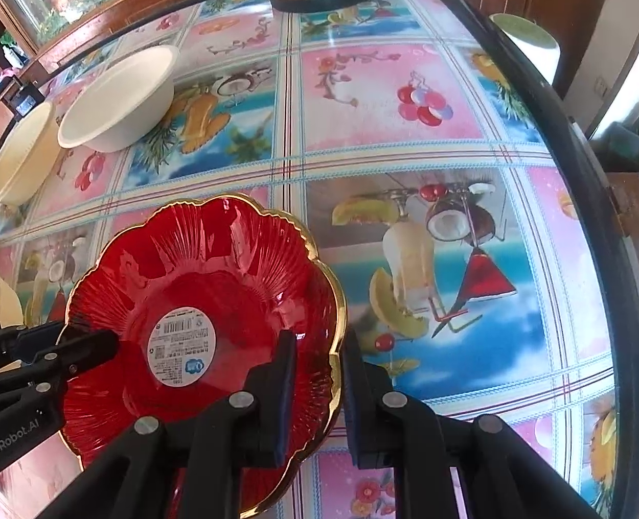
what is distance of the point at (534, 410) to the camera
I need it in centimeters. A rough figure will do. Around 12 centimeters.
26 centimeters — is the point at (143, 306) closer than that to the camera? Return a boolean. true
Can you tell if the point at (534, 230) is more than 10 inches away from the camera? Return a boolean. false
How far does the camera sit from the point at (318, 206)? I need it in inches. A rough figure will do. Somewhere near 7 inches.
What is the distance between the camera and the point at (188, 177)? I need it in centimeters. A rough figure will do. That's 20 centimeters.
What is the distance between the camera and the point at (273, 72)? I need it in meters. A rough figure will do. I'd estimate 0.23 meters.
